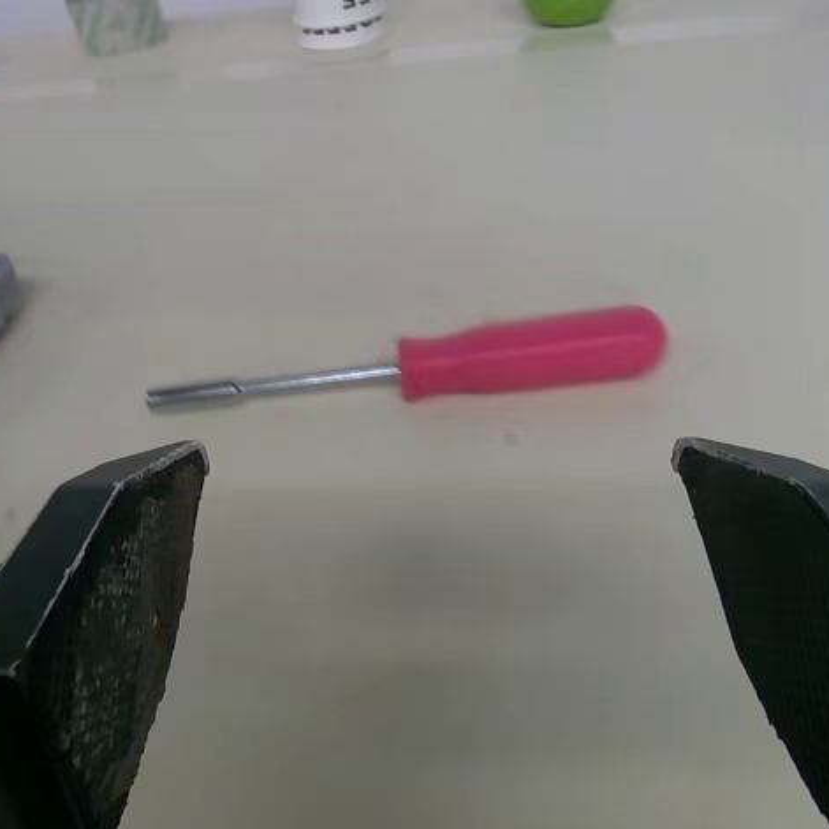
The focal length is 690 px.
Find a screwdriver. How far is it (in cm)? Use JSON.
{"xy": [609, 344], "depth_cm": 21.3}
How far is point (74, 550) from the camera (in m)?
0.06
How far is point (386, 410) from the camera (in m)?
0.23
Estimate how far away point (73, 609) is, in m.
0.06
